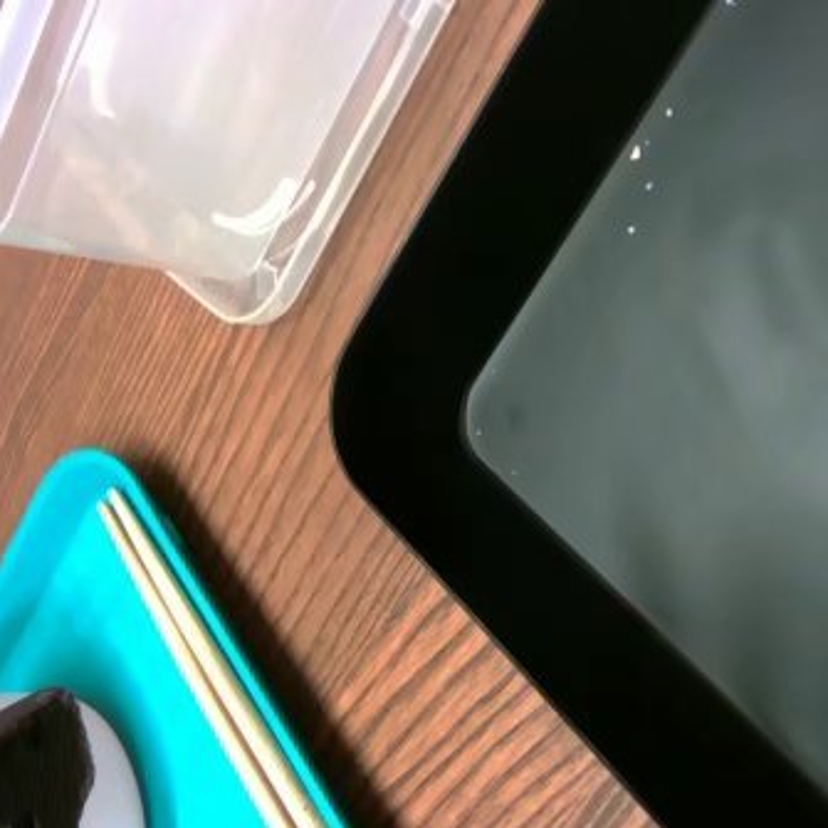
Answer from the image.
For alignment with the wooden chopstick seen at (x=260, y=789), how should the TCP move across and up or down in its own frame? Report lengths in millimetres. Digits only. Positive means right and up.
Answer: (-63, -127)
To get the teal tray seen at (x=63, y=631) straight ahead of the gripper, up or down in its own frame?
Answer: down
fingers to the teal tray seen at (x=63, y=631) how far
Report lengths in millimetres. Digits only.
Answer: 289
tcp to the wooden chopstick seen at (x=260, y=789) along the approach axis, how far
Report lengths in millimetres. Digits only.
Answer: 106
